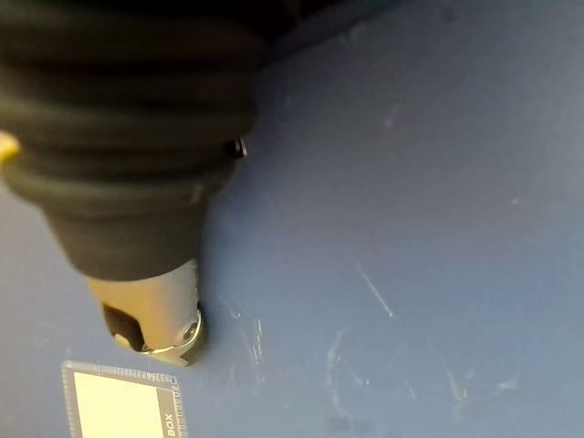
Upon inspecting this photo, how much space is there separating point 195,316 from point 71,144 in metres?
0.075

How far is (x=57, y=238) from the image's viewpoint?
3.17 inches

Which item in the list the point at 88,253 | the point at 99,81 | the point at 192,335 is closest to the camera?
the point at 99,81

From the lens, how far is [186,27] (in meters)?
0.057

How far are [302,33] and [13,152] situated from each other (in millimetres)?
89

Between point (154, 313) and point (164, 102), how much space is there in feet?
0.226

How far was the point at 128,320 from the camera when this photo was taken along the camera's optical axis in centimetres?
10.0

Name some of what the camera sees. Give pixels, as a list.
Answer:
- pale label (119, 401)

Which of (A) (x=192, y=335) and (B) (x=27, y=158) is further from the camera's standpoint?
(A) (x=192, y=335)

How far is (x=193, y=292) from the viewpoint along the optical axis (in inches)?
4.17

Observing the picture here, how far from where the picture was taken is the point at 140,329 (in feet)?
0.338

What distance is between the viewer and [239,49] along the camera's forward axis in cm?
6.7

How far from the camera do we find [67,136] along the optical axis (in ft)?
0.200

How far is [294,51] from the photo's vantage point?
9.8 centimetres

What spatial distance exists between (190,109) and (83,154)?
0.025 m

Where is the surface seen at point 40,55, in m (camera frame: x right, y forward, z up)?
(-0.043, 0.052, 0.032)

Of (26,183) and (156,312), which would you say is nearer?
(26,183)

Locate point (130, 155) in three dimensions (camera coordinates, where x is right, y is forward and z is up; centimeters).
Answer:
(-3.4, 6.6, 1.8)
